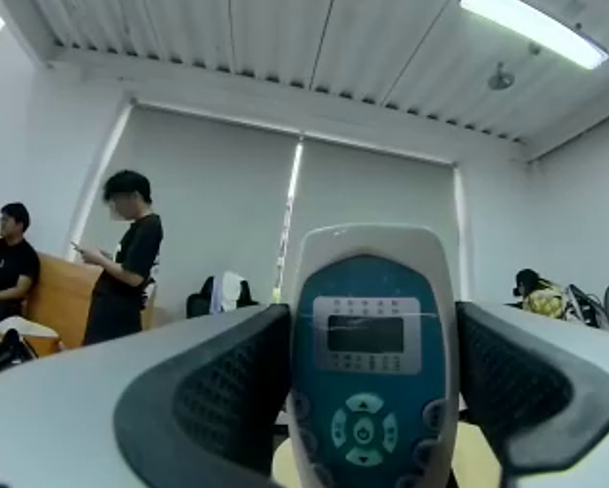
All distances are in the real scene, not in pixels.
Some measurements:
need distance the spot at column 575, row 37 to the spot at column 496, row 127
187.1 centimetres
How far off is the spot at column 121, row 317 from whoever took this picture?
164.1 centimetres
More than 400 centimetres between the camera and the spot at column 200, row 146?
No
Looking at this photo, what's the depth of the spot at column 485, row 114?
261.2 centimetres
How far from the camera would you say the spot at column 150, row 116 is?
287.2 centimetres
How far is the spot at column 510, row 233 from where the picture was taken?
300.7 centimetres
